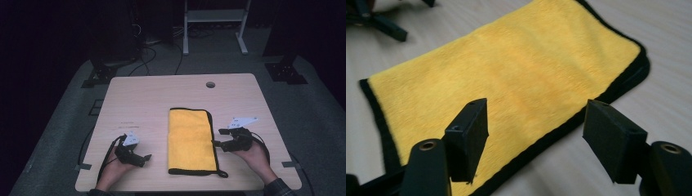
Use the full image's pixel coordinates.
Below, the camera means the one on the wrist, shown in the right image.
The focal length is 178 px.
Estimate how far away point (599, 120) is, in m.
0.086
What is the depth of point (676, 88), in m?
0.184
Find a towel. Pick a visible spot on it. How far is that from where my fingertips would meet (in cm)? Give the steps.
Where the fingertips would meet: pixel (532, 111), depth: about 11.2 cm
Towel: pixel (509, 77), depth: about 20.9 cm
Ahead = object depth - fingertip depth = 20.9 - 11.2 = 9.7 cm
Right of the fingertips: about -1.9 cm
Down from the fingertips: about -3.3 cm
Distance = sqrt(ahead^2 + right^2 + down^2) = sqrt(9.7^2 + (-1.9)^2 + (-3.3)^2) = 10.4 cm
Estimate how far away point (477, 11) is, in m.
0.297
